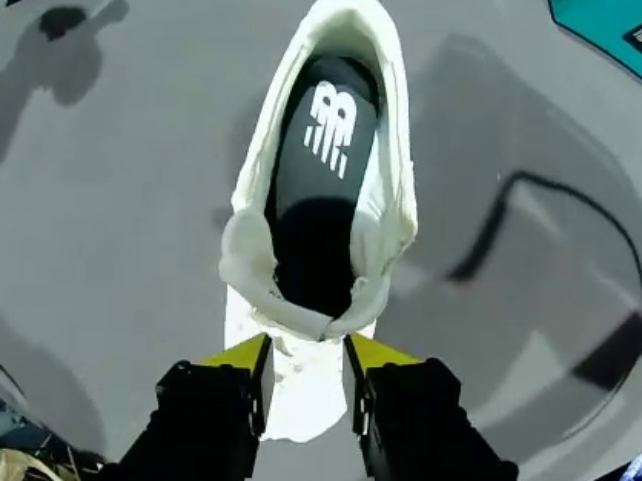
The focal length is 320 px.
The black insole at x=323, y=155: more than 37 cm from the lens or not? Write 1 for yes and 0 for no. 0
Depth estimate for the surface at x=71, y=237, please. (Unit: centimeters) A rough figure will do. It's about 25 cm away.
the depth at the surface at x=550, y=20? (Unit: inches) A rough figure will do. About 9 in.
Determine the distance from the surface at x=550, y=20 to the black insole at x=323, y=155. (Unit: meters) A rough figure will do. Around 0.31 m.
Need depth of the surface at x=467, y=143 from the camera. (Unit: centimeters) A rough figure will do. Maybe 24 cm.
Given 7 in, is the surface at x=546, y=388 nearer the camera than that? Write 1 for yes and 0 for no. 0
